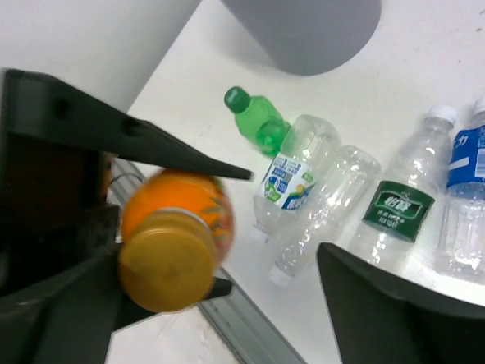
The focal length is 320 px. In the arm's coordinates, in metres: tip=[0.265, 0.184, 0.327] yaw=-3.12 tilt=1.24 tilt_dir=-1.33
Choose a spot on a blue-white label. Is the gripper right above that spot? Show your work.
Blue-white label: pixel (467, 163)
Where the gripper would land: (222, 250)
Error right in the picture ≈ 0.135 m
Error up in the picture ≈ 0.117 m
Picture right, in the arm's axes = (cos(yaw), sin(yaw)) = (cos(-3.12), sin(-3.12)) = (-1.000, -0.022)
Picture up, in the arm's axes = (-sin(yaw), cos(yaw)) = (0.022, -1.000)
Move = error right * picture right + error up * picture up = 0.135 * (-1.000, -0.022) + 0.117 * (0.022, -1.000) = (-0.132, -0.120) m
New position = tip + move = (0.265, 0.184) + (-0.132, -0.120) = (0.133, 0.064) m
Distance to move = sqrt((-0.132)^2 + (-0.120)^2) = 0.178 m
Lined up (within 0.02 m)? 0.178 >= 0.02, so no
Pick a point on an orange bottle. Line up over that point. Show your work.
Orange bottle: pixel (177, 218)
Where the gripper would land: (222, 250)
Error right in the picture ≈ -0.002 m
Error up in the picture ≈ 0.009 m
Picture right, in the arm's axes = (cos(yaw), sin(yaw)) = (cos(-3.12), sin(-3.12)) = (-1.000, -0.022)
Picture up, in the arm's axes = (-sin(yaw), cos(yaw)) = (0.022, -1.000)
Move = error right * picture right + error up * picture up = -0.002 * (-1.000, -0.022) + 0.009 * (0.022, -1.000) = (0.002, -0.009) m
New position = tip + move = (0.265, 0.184) + (0.002, -0.009) = (0.267, 0.175) m
Distance to move = sqrt(0.002^2 + (-0.009)^2) = 0.009 m
Lined up to begin with (within 0.02 m)? 0.009 < 0.02, so yes
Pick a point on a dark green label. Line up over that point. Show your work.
Dark green label: pixel (398, 209)
Where the gripper would land: (222, 250)
Error right in the picture ≈ 0.062 m
Error up in the picture ≈ 0.081 m
Picture right, in the arm's axes = (cos(yaw), sin(yaw)) = (cos(-3.12), sin(-3.12)) = (-1.000, -0.022)
Picture up, in the arm's axes = (-sin(yaw), cos(yaw)) = (0.022, -1.000)
Move = error right * picture right + error up * picture up = 0.062 * (-1.000, -0.022) + 0.081 * (0.022, -1.000) = (-0.060, -0.082) m
New position = tip + move = (0.265, 0.184) + (-0.060, -0.082) = (0.205, 0.102) m
Distance to move = sqrt((-0.060)^2 + (-0.082)^2) = 0.102 m
Lined up to begin with (within 0.02 m)? 0.102 >= 0.02, so no
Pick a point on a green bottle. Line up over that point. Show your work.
Green bottle: pixel (259, 122)
Where the gripper would land: (222, 250)
Error right in the picture ≈ -0.084 m, after correcting for the viewing angle (in raw pixels, the point is right of the landing spot)
Error up in the picture ≈ 0.220 m
Picture right, in the arm's axes = (cos(yaw), sin(yaw)) = (cos(-3.12), sin(-3.12)) = (-1.000, -0.022)
Picture up, in the arm's axes = (-sin(yaw), cos(yaw)) = (0.022, -1.000)
Move = error right * picture right + error up * picture up = -0.084 * (-1.000, -0.022) + 0.220 * (0.022, -1.000) = (0.089, -0.218) m
New position = tip + move = (0.265, 0.184) + (0.089, -0.218) = (0.354, -0.034) m
Distance to move = sqrt(0.089^2 + (-0.218)^2) = 0.235 m
Lined up to begin with (within 0.02 m)? 0.235 >= 0.02, so no
